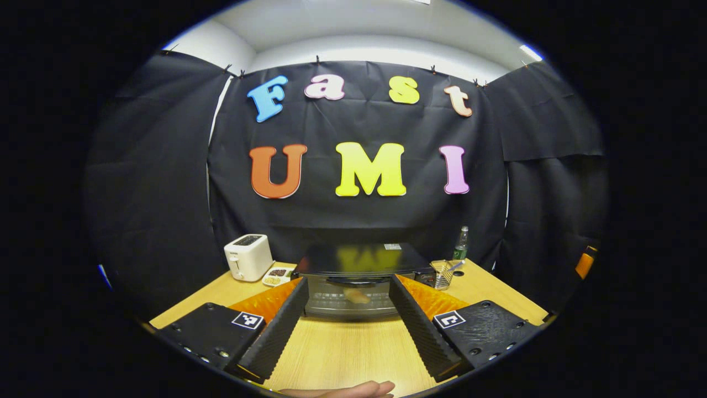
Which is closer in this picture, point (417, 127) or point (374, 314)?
point (374, 314)

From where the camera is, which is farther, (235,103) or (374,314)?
(235,103)

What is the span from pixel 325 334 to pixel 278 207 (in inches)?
25.20

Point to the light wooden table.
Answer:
(342,354)

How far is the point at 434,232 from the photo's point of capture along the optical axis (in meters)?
0.77

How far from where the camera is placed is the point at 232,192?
726mm

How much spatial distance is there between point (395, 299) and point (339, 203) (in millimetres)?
664

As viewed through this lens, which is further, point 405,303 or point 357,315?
point 357,315

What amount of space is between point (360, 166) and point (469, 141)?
62.5 centimetres

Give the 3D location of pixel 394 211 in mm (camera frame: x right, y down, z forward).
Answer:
(191, 43, 766)

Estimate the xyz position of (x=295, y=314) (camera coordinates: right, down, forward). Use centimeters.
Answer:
(-4.0, 9.1, 9.8)

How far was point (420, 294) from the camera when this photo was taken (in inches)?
3.99

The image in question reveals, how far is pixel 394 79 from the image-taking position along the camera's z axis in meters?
0.75

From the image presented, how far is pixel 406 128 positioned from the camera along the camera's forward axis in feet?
2.52

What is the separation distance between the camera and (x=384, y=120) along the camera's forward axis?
761 mm

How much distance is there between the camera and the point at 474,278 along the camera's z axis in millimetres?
471

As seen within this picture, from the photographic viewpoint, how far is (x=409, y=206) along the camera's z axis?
0.76m

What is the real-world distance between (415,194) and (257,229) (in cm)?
77.7

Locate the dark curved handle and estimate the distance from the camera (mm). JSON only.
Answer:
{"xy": [356, 281], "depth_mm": 302}
